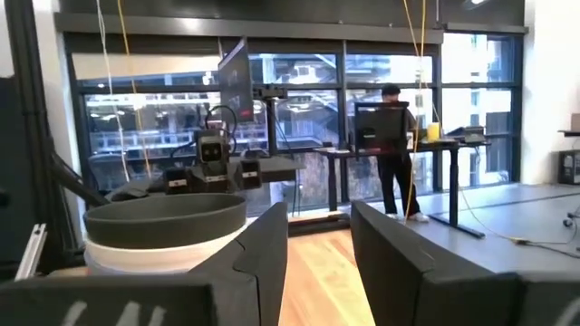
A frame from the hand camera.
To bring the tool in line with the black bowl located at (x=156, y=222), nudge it left.
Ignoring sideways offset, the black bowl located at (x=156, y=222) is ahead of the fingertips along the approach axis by 3.9 in.
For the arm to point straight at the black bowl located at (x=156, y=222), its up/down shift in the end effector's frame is 2.6 in down.
